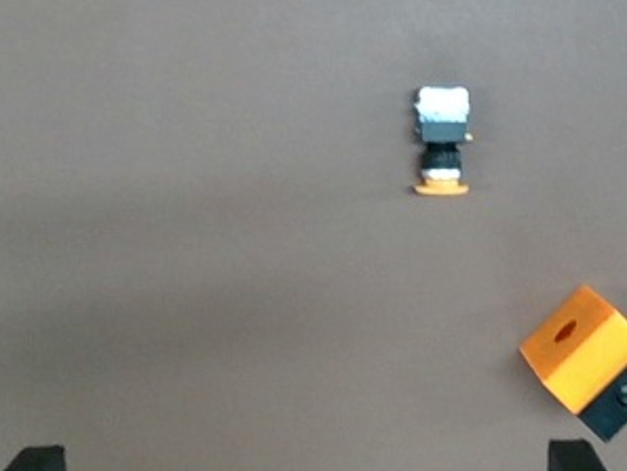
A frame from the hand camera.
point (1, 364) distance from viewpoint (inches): 25
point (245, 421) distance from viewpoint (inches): 25
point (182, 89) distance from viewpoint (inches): 24
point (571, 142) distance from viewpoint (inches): 24
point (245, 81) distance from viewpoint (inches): 23
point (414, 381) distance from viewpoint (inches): 25
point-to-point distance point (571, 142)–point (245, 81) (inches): 10
